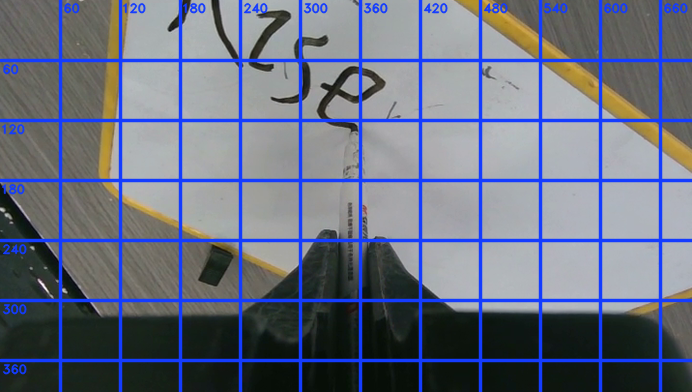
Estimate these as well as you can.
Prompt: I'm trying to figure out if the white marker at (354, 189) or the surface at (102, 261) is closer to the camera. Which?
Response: white marker at (354, 189)

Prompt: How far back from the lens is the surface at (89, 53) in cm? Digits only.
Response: 26.7

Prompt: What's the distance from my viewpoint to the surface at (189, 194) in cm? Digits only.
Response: 24.9

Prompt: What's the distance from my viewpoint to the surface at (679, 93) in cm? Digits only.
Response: 37.1

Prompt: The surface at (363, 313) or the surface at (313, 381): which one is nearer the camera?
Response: surface at (313, 381)

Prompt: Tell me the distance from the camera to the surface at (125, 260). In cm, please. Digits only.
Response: 28.5

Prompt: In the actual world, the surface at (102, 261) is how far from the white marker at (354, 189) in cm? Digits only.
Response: 21.5

